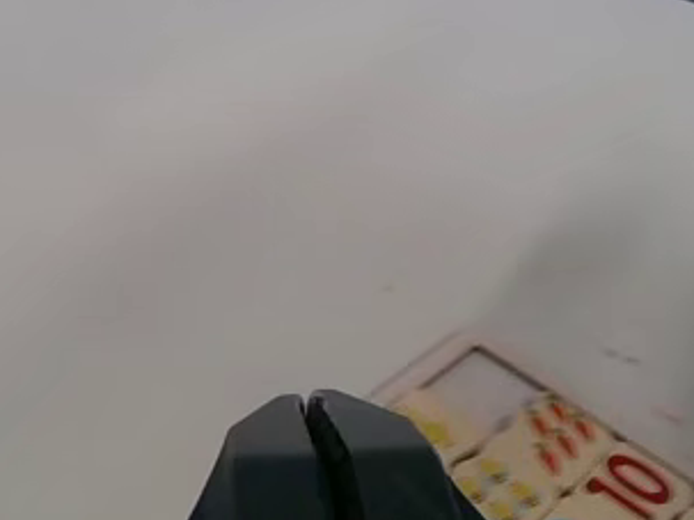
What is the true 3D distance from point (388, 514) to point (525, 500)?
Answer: In the real scene, point (388, 514) and point (525, 500) are separated by 21 centimetres, point to point.
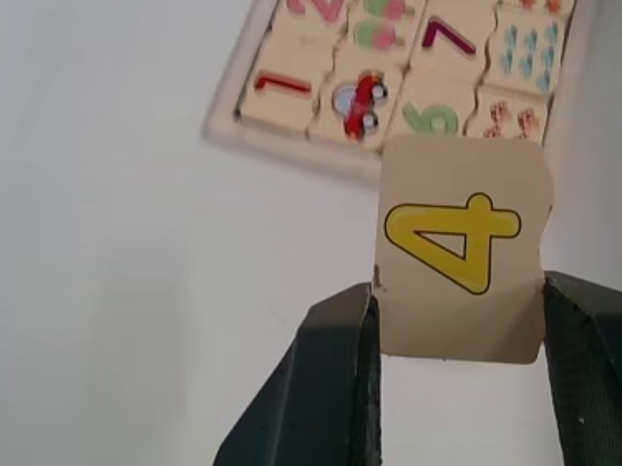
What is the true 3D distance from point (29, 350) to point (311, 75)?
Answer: In the real scene, point (29, 350) and point (311, 75) are separated by 13 centimetres, point to point.
